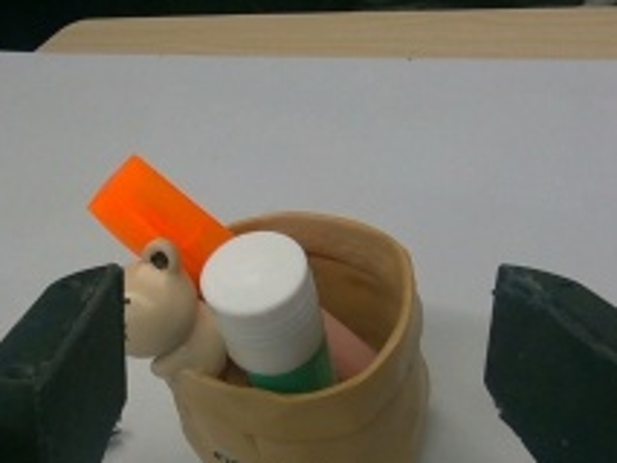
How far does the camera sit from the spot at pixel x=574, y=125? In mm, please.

319

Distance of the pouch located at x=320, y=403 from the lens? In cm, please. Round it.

15

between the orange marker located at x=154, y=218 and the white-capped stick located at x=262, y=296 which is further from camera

orange marker

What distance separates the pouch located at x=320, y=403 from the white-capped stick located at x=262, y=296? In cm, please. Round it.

3

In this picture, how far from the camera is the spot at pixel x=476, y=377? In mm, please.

231

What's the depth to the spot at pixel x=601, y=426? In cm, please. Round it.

8

